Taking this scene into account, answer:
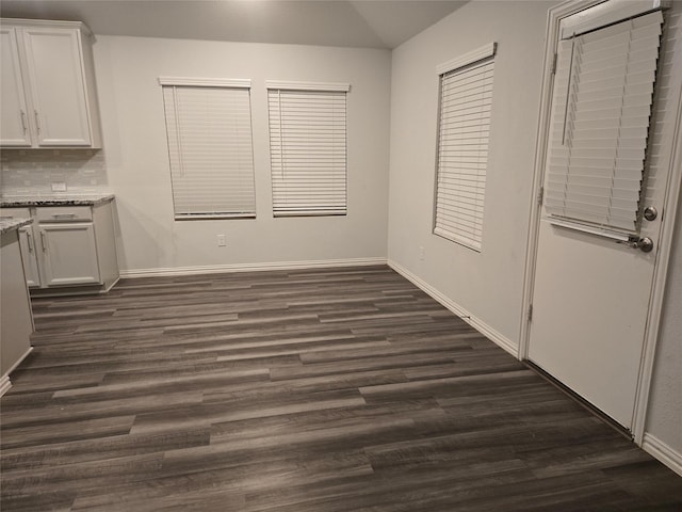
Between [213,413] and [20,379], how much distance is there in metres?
1.33

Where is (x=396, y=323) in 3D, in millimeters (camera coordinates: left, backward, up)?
(-457, -3564, -553)

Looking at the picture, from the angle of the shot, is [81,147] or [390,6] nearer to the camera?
[390,6]

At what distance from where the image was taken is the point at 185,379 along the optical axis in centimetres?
268

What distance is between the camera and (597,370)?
2.30 metres

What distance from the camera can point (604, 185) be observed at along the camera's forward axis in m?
2.18

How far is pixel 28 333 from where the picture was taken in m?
2.93

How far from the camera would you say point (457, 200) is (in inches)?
148

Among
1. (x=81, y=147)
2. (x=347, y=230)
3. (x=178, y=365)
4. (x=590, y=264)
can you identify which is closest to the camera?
(x=590, y=264)

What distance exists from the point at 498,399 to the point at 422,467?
0.76 m

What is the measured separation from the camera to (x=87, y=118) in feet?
13.8

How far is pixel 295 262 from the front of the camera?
526 centimetres

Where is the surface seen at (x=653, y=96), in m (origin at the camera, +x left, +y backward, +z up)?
(-1.36, -1.90, 0.69)

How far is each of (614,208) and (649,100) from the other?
0.50 meters

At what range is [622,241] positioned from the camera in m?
2.08

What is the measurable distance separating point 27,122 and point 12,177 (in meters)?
0.69

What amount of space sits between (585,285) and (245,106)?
382 centimetres

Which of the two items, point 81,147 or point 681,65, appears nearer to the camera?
point 681,65

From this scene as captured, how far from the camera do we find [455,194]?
380cm

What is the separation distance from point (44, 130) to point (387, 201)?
364cm

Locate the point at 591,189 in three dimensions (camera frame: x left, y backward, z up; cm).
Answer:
(-131, -227, 35)

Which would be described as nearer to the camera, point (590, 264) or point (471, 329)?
point (590, 264)

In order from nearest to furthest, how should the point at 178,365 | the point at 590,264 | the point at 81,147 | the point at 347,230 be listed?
1. the point at 590,264
2. the point at 178,365
3. the point at 81,147
4. the point at 347,230
